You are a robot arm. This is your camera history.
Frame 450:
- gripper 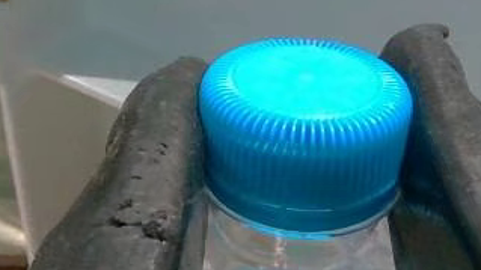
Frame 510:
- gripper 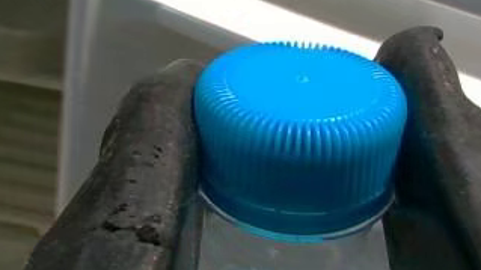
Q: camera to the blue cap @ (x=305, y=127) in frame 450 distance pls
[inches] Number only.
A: 2.9
